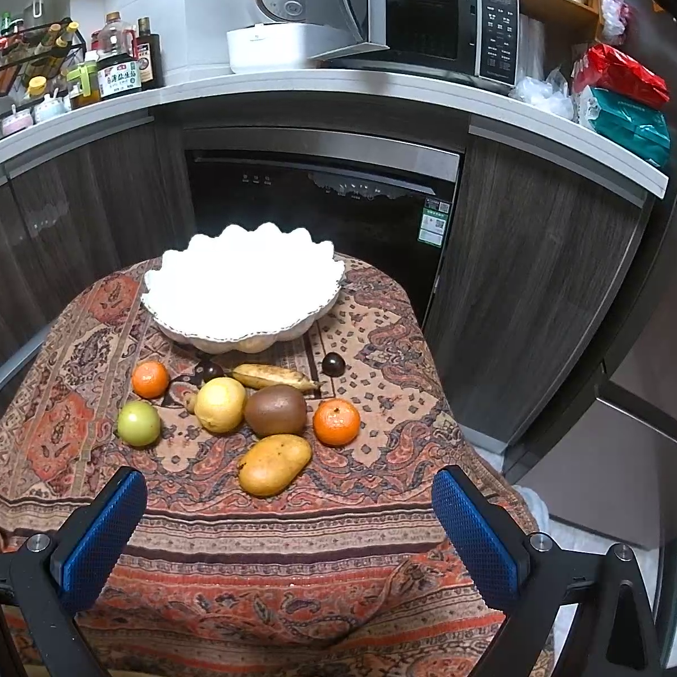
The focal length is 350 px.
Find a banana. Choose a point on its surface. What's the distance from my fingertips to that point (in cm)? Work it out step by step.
Where the fingertips would meet: at (291, 463), depth ~ 12.9 cm
Banana: at (250, 374), depth ~ 39.4 cm
Forward = object depth - fingertip depth = 39.4 - 12.9 = 26.5 cm
Right of the fingertips ~ -4.4 cm
Down from the fingertips ~ -2.9 cm
Straight-line distance = sqrt(forward**2 + right**2 + down**2) = sqrt(26.5**2 + (-4.4)**2 + (-2.9)**2) = 27.0 cm
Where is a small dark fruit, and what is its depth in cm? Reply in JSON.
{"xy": [332, 366], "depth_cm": 40.5}
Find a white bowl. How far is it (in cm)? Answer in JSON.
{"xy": [241, 290], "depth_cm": 52.9}
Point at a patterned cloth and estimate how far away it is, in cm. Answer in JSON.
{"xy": [332, 592], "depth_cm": 24.5}
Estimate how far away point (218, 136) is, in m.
0.595
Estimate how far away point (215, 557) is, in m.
0.269
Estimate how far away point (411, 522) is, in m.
0.285
